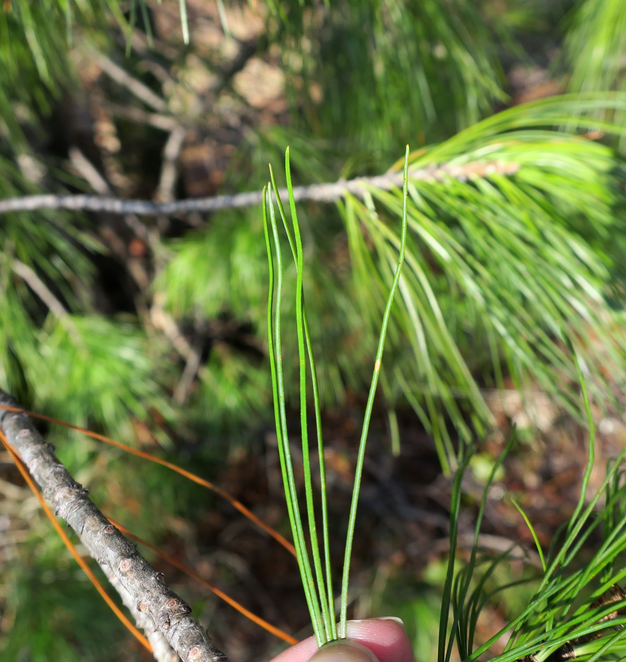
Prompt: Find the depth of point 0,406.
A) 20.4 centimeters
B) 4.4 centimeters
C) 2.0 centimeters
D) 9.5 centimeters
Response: A

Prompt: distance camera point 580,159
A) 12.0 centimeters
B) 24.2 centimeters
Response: B

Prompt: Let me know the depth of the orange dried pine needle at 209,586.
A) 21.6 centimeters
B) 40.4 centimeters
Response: A

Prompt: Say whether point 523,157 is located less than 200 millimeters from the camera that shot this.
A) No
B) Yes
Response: A

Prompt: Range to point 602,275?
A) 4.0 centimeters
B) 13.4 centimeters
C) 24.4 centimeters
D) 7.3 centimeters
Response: C

